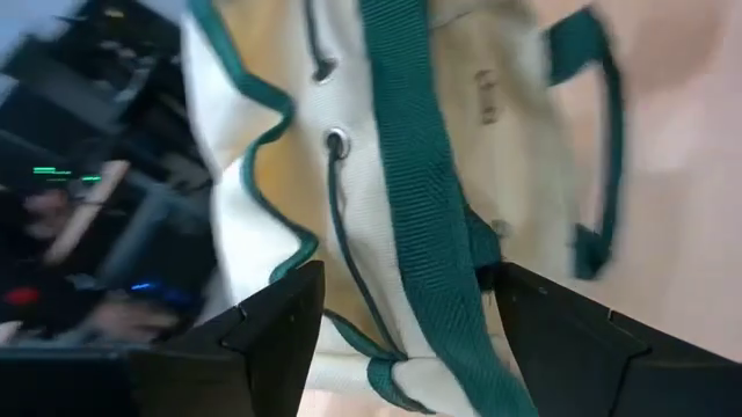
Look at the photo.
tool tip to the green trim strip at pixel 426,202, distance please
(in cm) It measures 2.5 cm.
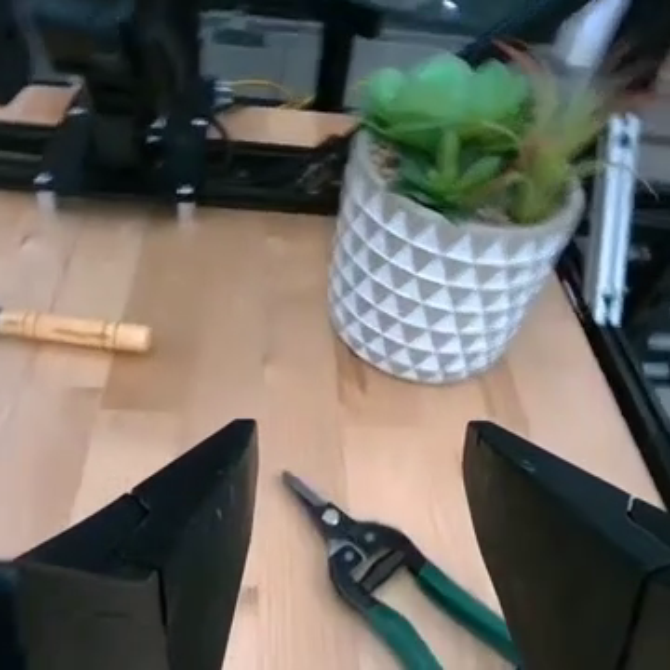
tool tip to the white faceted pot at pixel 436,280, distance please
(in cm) It measures 22.3 cm.
